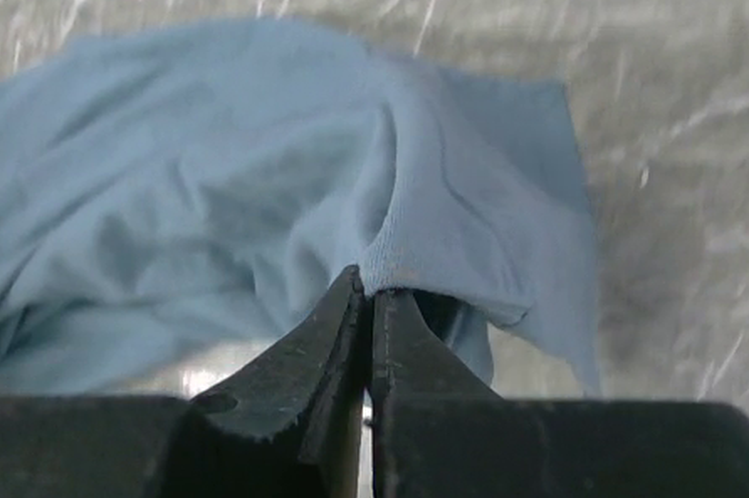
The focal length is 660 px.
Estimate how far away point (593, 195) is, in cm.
38.2
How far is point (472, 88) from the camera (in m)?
0.399
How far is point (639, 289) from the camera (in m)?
0.372
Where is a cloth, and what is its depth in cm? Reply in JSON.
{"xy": [150, 198], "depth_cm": 41.3}
